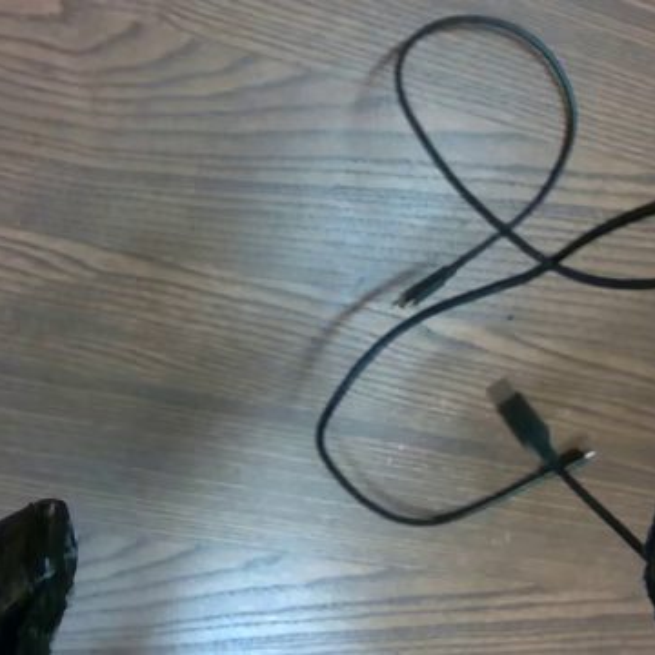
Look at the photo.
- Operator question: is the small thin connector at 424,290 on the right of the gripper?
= yes
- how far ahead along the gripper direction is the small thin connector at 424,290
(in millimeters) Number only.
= 260
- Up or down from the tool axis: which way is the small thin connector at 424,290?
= down
